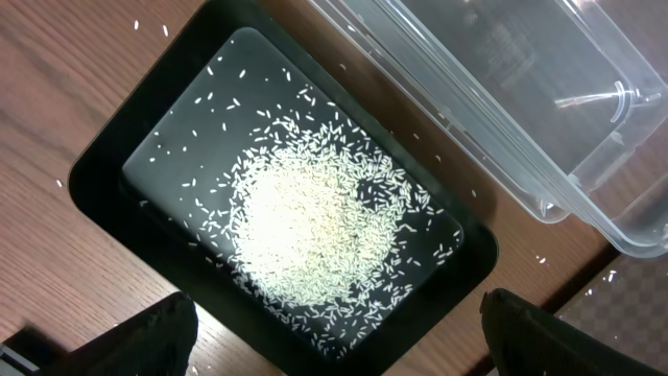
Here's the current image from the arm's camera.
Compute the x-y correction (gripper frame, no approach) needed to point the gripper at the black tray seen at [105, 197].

It's 17.7 cm to the left and 4.8 cm down.

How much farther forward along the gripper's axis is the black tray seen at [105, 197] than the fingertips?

15.8 cm or so.

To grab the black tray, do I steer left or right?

Left for the black tray.

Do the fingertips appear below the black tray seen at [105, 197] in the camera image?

Yes.

